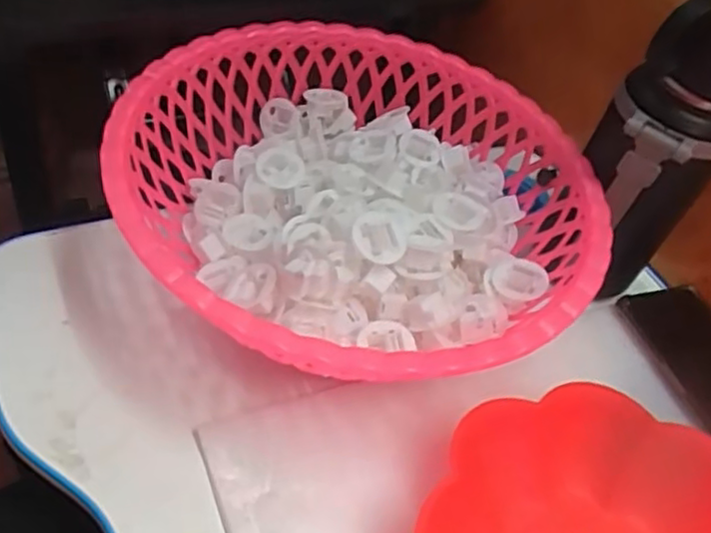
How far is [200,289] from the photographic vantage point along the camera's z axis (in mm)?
331

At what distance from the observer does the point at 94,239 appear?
1.528ft

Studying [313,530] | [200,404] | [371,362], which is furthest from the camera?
[200,404]

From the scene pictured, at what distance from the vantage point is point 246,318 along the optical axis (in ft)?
1.08

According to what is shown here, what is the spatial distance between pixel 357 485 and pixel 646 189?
0.848 ft

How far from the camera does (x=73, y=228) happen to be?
1.549 ft

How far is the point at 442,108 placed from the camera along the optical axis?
0.55 m

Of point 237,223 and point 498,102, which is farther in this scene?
point 498,102

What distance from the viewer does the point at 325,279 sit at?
1.225 feet

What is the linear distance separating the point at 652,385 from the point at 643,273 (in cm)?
9.7

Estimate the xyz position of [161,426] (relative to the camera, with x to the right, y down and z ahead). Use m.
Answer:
(-0.111, 0.092, 0.389)

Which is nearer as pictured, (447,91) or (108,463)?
(108,463)

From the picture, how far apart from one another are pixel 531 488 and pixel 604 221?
171 mm

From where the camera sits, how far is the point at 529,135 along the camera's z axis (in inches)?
19.98

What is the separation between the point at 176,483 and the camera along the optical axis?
369 mm

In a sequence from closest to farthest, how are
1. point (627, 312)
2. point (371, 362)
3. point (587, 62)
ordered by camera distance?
point (371, 362)
point (627, 312)
point (587, 62)

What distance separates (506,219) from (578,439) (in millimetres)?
160

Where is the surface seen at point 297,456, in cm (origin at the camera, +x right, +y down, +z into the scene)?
(-3.3, 10.8, 38.7)

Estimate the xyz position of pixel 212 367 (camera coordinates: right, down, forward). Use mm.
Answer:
(-88, 62, 419)

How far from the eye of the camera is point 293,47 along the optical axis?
20.33 inches

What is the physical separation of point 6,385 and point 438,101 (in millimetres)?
369

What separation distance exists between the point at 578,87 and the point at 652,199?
0.761 ft

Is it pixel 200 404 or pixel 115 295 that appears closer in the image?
pixel 200 404
